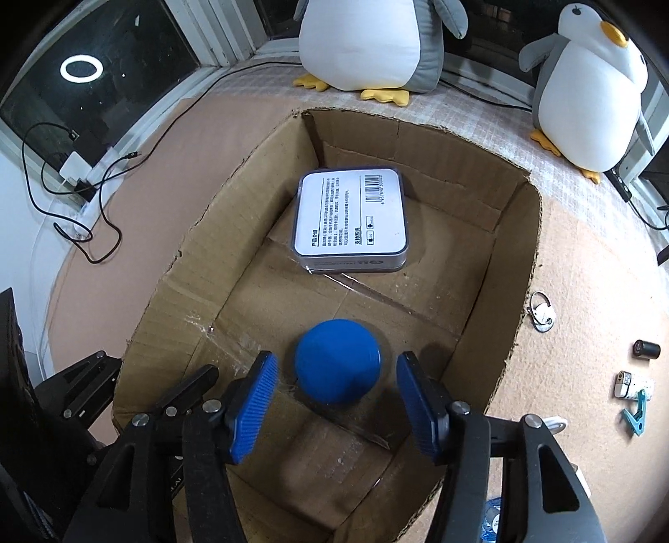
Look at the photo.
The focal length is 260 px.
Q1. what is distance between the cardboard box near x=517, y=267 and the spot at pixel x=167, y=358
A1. The spot at pixel x=167, y=358 lies at a distance from the cardboard box near x=517, y=267 of about 21.9 cm.

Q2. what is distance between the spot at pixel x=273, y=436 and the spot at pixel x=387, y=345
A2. The spot at pixel x=387, y=345 lies at a distance from the spot at pixel x=273, y=436 of about 9.4 cm.

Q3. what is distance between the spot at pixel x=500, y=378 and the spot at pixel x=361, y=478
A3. The spot at pixel x=361, y=478 lies at a distance from the spot at pixel x=500, y=378 of about 10.5 cm.

